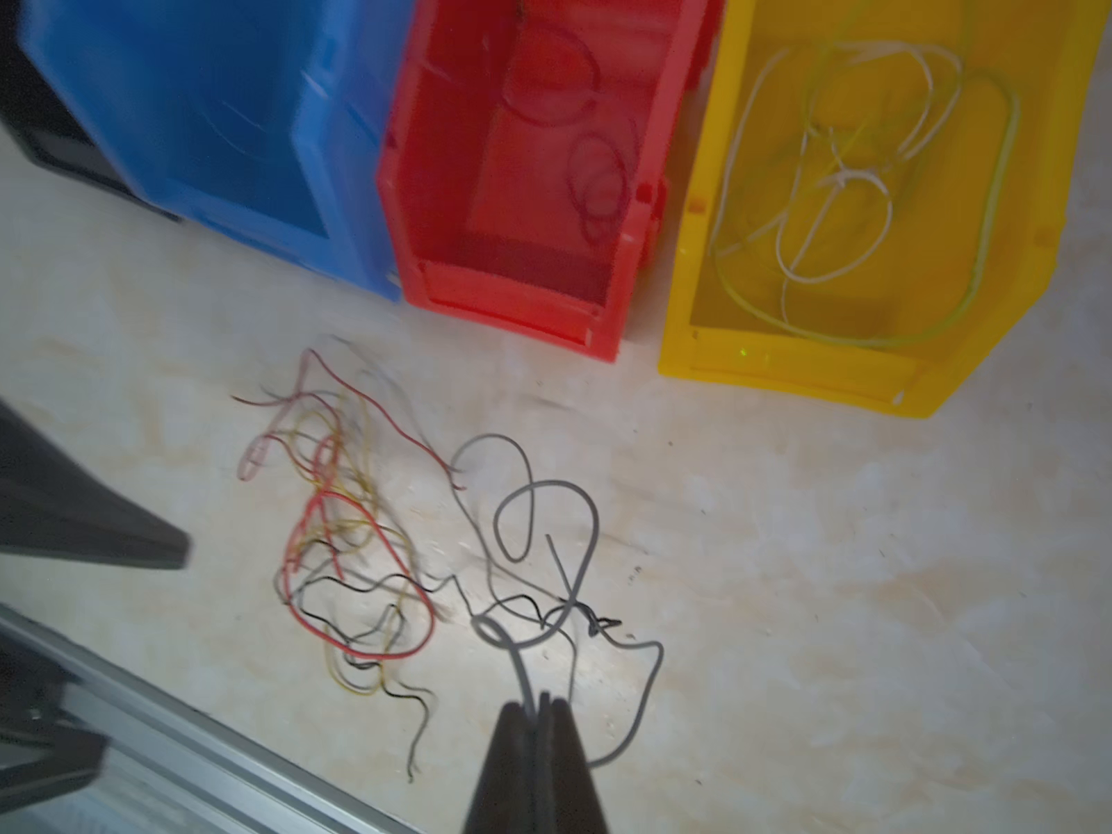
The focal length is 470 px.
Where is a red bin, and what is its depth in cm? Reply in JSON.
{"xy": [523, 189], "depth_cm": 26.6}
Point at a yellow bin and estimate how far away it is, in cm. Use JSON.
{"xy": [866, 256], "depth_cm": 23.0}
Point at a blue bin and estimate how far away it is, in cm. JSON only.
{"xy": [231, 99], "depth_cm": 27.2}
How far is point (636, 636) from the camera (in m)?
0.270
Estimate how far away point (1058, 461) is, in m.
0.222
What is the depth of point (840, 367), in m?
0.195
